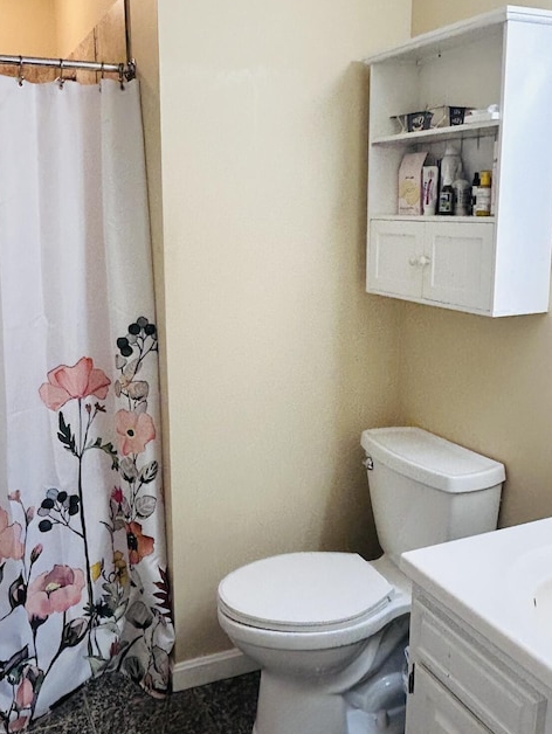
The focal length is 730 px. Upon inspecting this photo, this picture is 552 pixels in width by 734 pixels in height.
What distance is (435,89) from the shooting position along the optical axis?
2023 mm

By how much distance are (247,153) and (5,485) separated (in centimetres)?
116

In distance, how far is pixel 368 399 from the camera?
2346 mm

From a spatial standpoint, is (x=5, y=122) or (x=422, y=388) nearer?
(x=5, y=122)

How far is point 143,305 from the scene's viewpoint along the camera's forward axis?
207 cm

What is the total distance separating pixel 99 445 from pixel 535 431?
1209 mm

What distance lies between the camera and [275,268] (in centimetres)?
211

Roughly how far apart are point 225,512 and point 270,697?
0.51 m

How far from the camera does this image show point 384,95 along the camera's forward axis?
6.80ft

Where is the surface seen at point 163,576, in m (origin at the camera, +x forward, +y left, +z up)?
(2.17, 0.33, -0.62)

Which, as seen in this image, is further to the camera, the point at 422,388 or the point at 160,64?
the point at 422,388

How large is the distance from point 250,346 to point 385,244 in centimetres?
48

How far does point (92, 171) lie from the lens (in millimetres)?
2010

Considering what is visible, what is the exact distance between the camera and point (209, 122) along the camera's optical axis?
1.94 metres

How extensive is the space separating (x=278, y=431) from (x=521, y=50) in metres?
1.21

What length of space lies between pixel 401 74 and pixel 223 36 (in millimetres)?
535

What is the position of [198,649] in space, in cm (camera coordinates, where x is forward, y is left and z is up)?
(223, 24, -85)

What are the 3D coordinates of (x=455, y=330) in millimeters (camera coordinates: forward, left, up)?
(2094, -512, 107)

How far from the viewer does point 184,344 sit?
2.03m

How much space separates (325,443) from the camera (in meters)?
2.30
